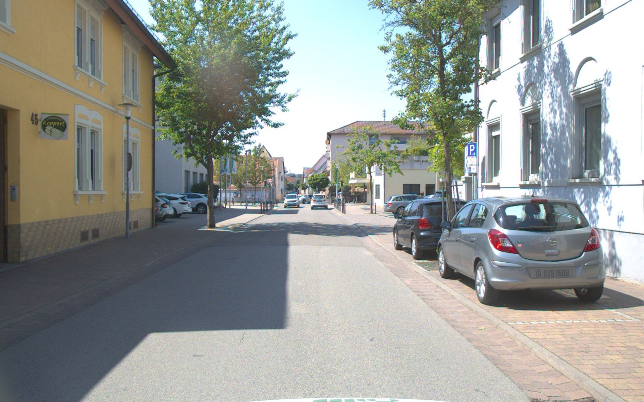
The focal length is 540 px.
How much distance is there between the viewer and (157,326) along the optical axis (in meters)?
7.26

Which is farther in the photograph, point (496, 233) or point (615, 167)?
point (615, 167)

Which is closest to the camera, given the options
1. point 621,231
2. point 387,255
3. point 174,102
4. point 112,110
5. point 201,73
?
point 621,231

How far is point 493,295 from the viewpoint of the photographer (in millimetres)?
7627

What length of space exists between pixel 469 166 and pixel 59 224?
11988 mm

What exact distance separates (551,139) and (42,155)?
12.2 meters

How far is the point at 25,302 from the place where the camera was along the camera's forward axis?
913cm

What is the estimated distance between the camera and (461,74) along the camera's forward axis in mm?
12200

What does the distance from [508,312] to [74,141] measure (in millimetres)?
12692

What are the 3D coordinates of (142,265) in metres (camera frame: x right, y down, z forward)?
(-4.59, 1.60, 13.46)

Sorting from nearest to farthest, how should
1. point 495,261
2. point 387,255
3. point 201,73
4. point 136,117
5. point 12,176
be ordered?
point 495,261, point 12,176, point 387,255, point 136,117, point 201,73

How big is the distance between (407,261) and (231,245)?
6932mm

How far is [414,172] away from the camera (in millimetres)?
58667

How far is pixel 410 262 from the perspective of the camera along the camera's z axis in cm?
1279

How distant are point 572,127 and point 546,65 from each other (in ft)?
6.42

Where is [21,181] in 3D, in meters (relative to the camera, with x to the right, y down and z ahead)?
(-6.86, -0.36, 12.15)

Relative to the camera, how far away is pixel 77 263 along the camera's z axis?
13.6 m

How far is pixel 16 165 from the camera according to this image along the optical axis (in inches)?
477

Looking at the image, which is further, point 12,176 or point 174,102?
point 174,102

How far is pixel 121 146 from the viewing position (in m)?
19.5

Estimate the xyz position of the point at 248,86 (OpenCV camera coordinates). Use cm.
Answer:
(-390, -524, 2675)

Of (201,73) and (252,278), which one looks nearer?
(252,278)

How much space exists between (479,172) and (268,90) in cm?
1460
